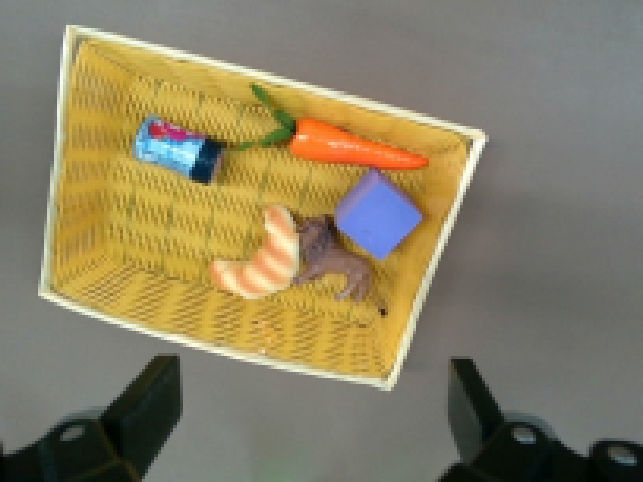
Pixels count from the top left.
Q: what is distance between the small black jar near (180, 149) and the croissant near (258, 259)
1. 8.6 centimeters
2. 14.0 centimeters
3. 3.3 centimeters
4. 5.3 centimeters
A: 2. 14.0 centimeters
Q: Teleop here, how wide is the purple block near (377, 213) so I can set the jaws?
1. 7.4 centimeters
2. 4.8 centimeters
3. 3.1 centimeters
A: 1. 7.4 centimeters
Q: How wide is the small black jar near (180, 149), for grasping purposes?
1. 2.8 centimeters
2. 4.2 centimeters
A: 2. 4.2 centimeters
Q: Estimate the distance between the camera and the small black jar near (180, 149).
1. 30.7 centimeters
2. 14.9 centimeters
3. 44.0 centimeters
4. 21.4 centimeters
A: 3. 44.0 centimeters
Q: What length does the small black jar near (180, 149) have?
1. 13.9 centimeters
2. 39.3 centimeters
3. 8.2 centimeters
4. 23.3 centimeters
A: 3. 8.2 centimeters
